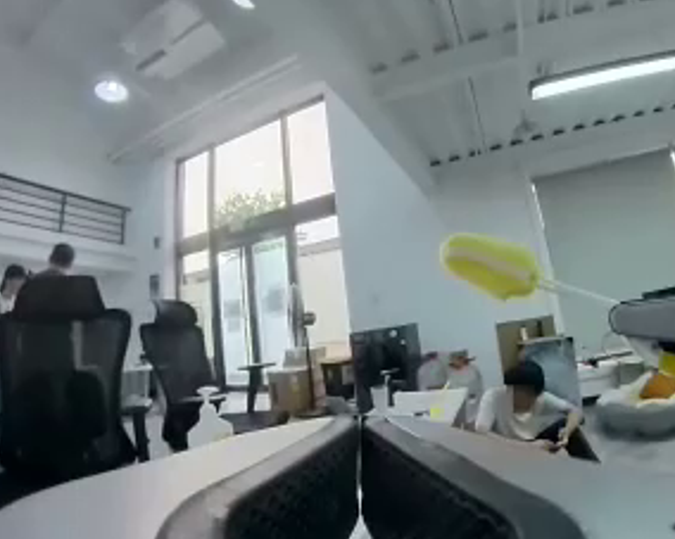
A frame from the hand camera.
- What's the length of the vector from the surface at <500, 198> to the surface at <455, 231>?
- 0.64 metres.
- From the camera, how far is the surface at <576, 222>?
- 3.42 metres.
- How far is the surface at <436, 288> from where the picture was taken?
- 3.95 metres.
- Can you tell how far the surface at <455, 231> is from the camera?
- 3.90 metres.
